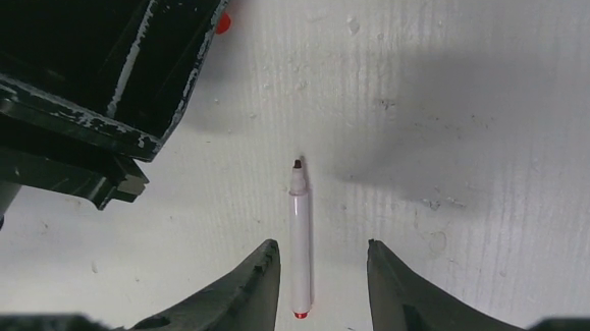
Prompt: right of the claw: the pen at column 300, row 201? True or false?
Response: False

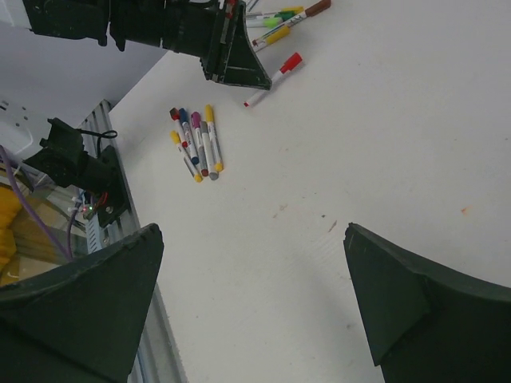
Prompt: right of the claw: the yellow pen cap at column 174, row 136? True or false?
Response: False

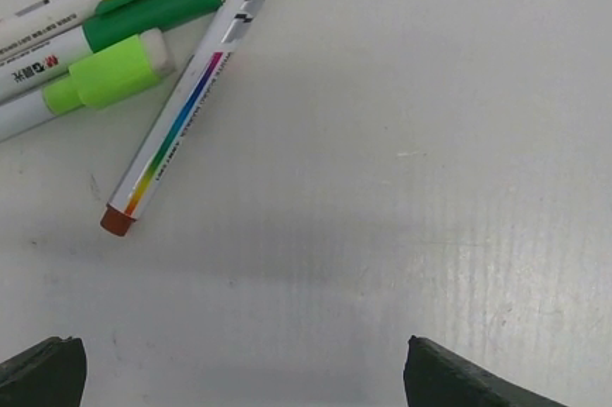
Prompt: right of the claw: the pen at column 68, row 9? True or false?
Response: False

